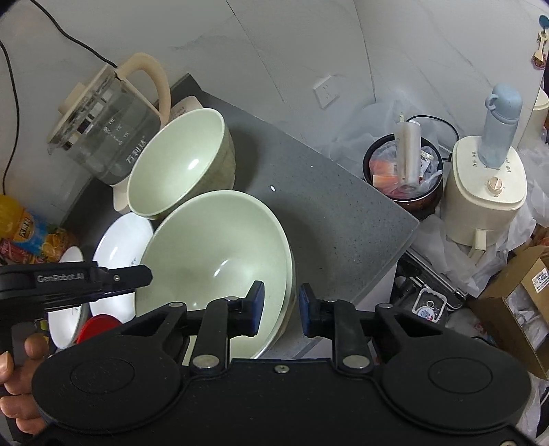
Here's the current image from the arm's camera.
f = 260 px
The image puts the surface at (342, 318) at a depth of eight centimetres.
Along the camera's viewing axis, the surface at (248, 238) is nineteen centimetres out.
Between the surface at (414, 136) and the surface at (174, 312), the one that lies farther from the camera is the surface at (414, 136).
